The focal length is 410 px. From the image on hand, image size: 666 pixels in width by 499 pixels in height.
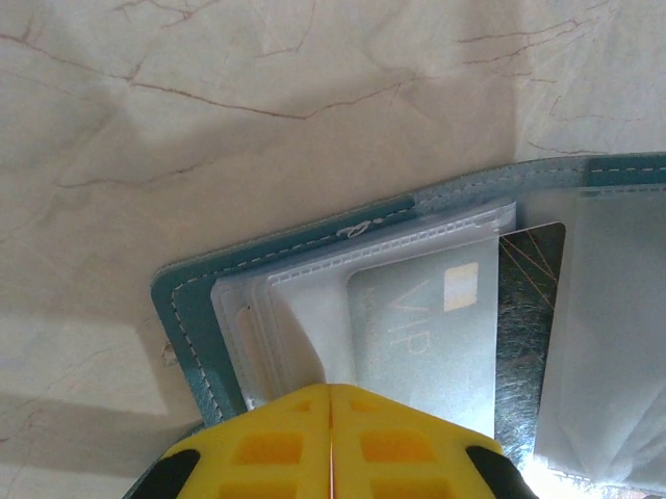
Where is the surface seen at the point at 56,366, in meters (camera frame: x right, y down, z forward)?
(-0.054, 0.023, 0.080)

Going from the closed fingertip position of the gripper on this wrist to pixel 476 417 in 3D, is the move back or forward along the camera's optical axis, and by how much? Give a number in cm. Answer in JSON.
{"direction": "forward", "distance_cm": 2.0}

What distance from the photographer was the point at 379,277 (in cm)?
8.6

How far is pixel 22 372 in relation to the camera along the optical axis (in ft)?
0.257

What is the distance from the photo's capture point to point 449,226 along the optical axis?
0.284 feet

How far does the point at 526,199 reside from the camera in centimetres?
9.4

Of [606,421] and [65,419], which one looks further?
[606,421]

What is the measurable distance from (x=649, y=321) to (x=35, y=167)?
14.9 centimetres

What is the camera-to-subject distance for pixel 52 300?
75 millimetres

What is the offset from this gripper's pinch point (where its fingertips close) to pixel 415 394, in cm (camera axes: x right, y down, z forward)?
(2.1, 0.0, 0.8)

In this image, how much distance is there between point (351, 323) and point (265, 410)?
25 millimetres

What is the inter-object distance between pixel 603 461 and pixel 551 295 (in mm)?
72

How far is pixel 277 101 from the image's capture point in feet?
0.248

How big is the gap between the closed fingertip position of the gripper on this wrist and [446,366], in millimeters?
30

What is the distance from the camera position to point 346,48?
0.076 m

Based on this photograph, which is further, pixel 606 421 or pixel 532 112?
pixel 606 421

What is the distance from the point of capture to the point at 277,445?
71 mm

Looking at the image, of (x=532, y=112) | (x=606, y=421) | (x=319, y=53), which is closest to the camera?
(x=319, y=53)

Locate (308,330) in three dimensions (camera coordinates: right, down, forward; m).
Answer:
(-0.004, 0.016, 0.085)

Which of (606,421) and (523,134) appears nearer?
(523,134)

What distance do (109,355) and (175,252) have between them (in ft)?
0.085

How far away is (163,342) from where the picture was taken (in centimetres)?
8.6

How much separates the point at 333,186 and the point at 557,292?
2.54 inches

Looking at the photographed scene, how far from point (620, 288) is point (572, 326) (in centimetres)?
1.6

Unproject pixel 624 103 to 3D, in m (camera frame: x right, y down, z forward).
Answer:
(0.076, -0.038, 0.104)

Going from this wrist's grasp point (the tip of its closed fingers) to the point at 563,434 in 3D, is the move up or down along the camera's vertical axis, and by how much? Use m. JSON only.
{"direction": "down", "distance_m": 0.022}

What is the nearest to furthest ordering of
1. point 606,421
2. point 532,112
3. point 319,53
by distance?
point 319,53, point 532,112, point 606,421
